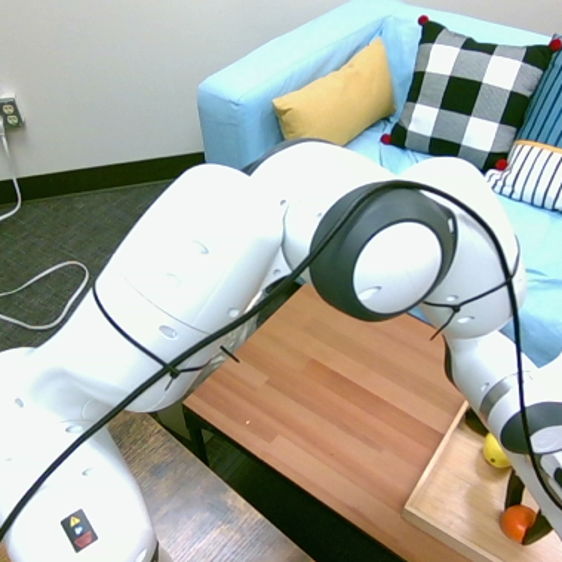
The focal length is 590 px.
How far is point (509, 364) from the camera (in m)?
0.72
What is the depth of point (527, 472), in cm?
83.8
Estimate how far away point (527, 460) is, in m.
0.84
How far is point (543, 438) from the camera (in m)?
0.67
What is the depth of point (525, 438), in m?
0.67
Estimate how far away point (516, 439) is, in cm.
67.6
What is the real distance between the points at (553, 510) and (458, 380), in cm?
22.2
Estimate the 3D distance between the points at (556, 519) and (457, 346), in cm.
27.7
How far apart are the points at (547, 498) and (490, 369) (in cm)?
22.1
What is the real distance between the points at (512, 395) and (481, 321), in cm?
20.0
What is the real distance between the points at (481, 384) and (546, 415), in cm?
8.5
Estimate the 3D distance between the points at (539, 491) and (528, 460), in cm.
4.4
